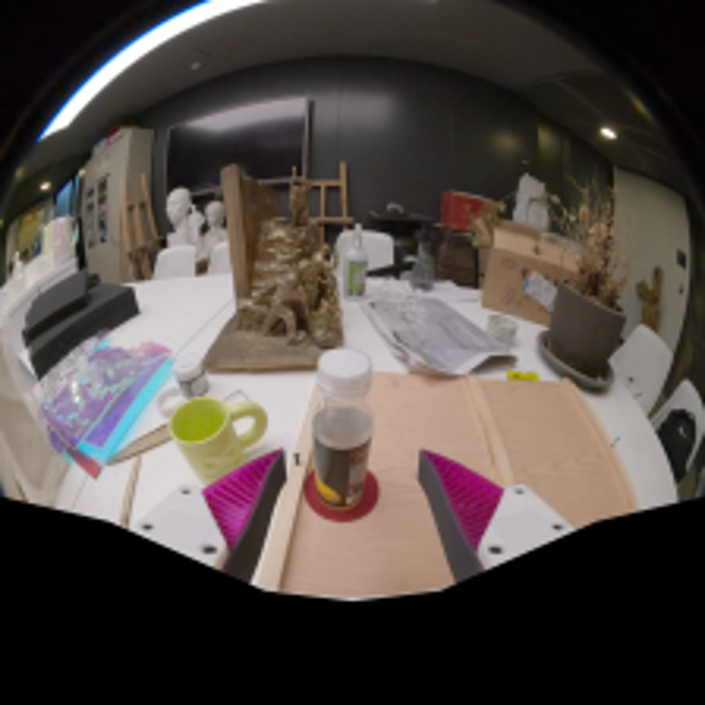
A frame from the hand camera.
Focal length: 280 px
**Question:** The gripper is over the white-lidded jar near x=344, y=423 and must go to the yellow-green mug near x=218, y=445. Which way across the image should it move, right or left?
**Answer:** Left.

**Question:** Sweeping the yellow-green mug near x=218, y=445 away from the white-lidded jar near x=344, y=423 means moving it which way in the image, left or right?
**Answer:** Left.

